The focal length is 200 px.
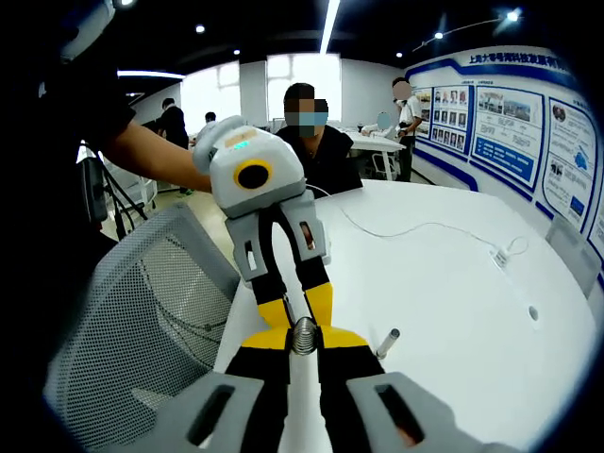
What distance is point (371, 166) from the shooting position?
2288 millimetres

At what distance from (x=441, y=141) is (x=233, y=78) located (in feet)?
14.835

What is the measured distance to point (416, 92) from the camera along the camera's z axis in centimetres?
284.6

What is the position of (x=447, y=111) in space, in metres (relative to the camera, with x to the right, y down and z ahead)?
(2.281, -1.956, 2.125)

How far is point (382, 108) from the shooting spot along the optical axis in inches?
144.36

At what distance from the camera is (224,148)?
12.6 centimetres

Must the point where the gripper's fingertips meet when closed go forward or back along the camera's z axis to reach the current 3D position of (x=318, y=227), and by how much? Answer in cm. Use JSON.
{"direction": "forward", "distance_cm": 3.7}

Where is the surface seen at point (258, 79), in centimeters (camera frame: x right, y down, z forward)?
(-106.9, -349.1, 343.1)

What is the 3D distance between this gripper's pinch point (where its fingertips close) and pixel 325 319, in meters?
0.015

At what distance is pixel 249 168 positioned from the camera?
12.8cm

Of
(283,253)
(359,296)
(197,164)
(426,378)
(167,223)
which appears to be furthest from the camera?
(283,253)

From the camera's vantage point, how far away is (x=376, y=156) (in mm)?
2153

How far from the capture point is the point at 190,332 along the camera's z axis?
0.229m

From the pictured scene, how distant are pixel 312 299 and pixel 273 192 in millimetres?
89

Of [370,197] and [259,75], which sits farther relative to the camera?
[259,75]

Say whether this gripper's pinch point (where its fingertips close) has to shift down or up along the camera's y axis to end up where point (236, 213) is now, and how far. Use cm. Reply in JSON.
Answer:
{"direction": "up", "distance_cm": 7.9}

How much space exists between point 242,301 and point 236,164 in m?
0.225

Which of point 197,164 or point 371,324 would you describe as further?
point 371,324

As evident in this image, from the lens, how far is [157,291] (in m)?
0.203

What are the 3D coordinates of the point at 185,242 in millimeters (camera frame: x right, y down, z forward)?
(-178, 12, 258)

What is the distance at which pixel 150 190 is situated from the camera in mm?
1959

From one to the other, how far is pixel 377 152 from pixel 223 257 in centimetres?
227.6

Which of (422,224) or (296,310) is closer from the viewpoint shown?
(296,310)

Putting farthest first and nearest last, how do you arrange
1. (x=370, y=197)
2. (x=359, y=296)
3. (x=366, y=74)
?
(x=366, y=74), (x=370, y=197), (x=359, y=296)

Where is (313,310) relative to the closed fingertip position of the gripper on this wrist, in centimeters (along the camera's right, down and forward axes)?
(0.2, -0.6, 1.3)

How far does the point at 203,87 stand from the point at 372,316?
545.4cm

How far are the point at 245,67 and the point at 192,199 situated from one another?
10.972 feet
